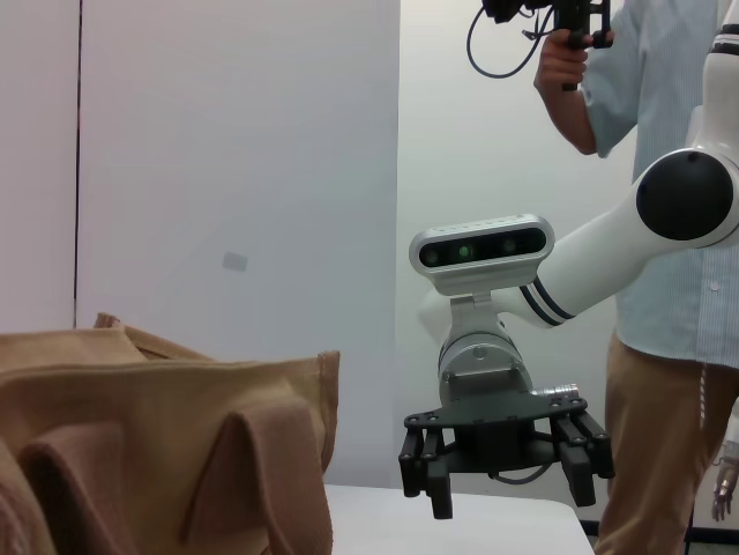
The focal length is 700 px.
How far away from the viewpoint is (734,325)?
93.6 cm

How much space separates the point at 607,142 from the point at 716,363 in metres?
0.355

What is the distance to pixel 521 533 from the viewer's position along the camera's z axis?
0.762 m

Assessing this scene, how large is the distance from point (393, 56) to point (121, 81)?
34.6 centimetres

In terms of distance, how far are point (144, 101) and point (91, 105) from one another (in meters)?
0.070

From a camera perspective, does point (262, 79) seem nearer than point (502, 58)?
Yes

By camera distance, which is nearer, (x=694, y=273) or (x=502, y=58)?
(x=694, y=273)

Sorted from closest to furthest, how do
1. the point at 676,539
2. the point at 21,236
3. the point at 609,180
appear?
the point at 21,236 → the point at 676,539 → the point at 609,180

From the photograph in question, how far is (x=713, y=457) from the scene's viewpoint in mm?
1003

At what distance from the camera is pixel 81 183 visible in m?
0.916

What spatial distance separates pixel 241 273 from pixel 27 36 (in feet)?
1.180

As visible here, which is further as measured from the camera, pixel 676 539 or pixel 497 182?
pixel 497 182

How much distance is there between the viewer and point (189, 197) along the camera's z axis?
2.976 ft

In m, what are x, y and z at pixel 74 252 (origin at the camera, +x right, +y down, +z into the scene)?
(-0.376, -0.037, 0.929)

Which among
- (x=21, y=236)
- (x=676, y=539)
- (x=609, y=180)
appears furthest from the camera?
(x=609, y=180)

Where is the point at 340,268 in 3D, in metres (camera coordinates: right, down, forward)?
(-0.028, -0.015, 0.898)

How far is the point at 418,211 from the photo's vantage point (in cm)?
184.5

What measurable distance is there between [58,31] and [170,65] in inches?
5.22

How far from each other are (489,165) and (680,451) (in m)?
0.987

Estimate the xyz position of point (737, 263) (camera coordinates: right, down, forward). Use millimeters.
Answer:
(491, -23, 929)

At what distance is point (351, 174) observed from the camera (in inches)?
34.89

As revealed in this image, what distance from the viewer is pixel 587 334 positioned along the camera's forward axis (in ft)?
6.003

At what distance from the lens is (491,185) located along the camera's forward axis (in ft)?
5.981
